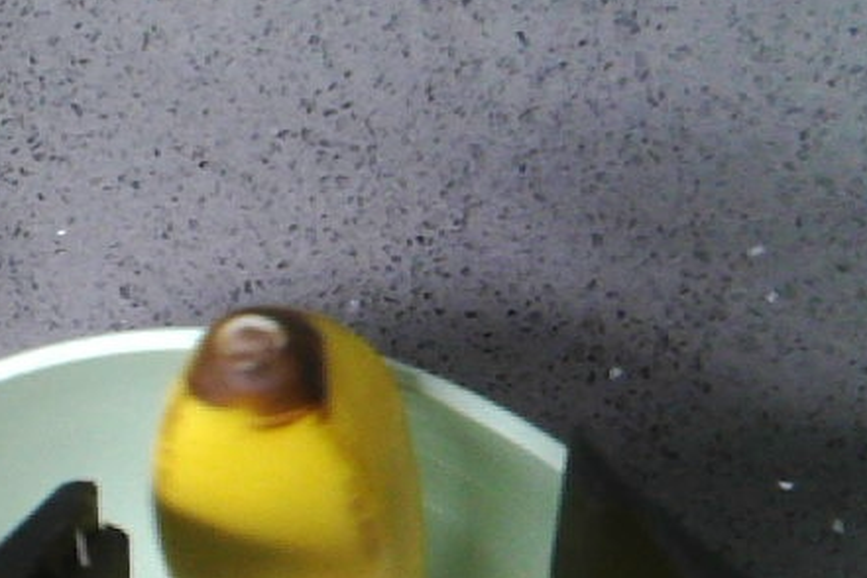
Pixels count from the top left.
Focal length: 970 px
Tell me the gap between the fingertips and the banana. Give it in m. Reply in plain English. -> 0.011 m from the fingertips.
